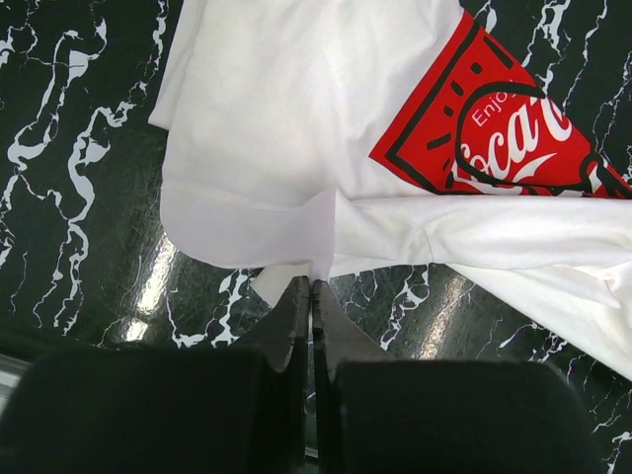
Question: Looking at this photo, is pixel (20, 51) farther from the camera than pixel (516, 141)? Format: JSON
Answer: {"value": false}

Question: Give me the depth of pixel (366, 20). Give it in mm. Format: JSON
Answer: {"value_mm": 273}

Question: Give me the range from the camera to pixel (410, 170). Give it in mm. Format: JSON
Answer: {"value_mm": 297}

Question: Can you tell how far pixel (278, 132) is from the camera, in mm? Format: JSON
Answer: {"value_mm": 280}

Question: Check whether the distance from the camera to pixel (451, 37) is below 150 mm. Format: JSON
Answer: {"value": false}

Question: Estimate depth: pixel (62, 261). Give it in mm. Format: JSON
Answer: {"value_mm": 289}

